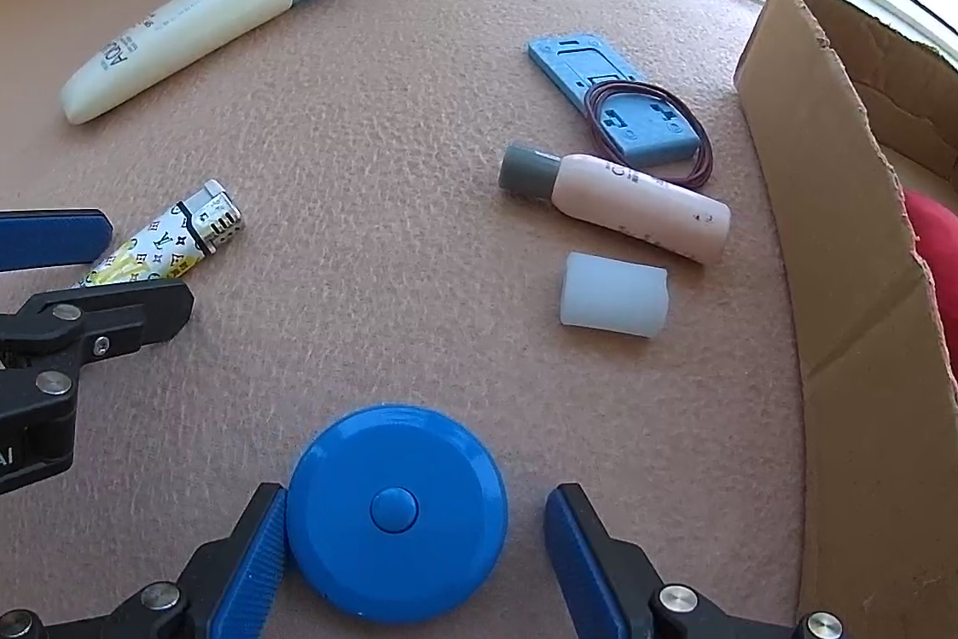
The blue disc measures 4.7 cm across.
